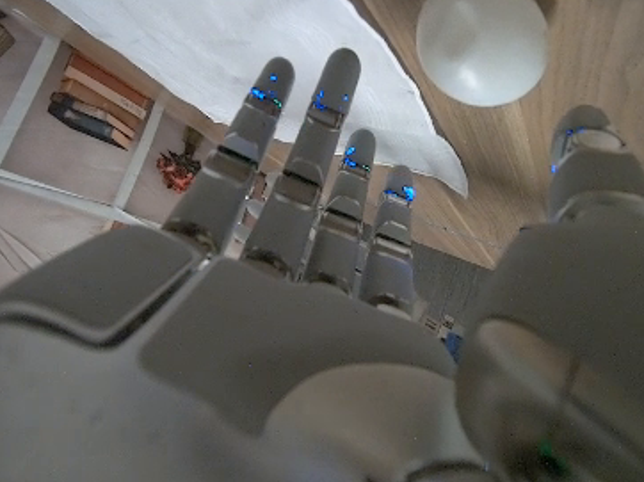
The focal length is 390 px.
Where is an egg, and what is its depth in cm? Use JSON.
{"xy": [481, 38], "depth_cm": 13.4}
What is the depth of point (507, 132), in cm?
25.7
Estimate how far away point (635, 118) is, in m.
0.19
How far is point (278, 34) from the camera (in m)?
0.27
